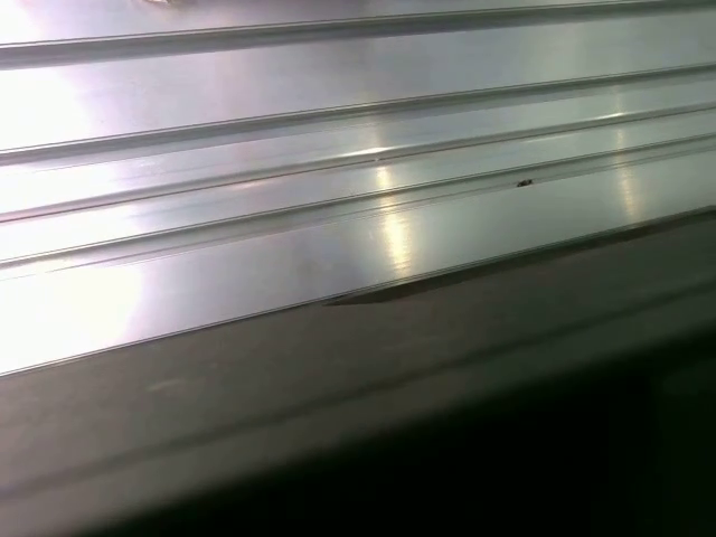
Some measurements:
Q1. distance from camera to the ribbed table @ (336, 133)?
(1) 297 mm
(2) 194 mm
A1. (2)

Q2. distance from camera to the point at (297, 162)?
(1) 333 mm
(2) 190 mm
A2. (2)

Q3. distance from camera to the point at (332, 179)?
(1) 194 mm
(2) 136 mm
(3) 95 mm
(4) 278 mm
A3. (1)

Q4. distance from camera to the point at (56, 176)?
(1) 103 mm
(2) 167 mm
A4. (2)

Q5. distance from camera to the point at (140, 85)?
(1) 284 mm
(2) 106 mm
(3) 465 mm
(4) 174 mm
A5. (4)

Q6. distance from camera to the point at (538, 109)?
(1) 66 mm
(2) 147 mm
(3) 99 mm
(4) 219 mm
A6. (4)

Q7. the camera and the point at (376, 43) more than 330 mm apart?
(1) Yes
(2) No
A7. (2)

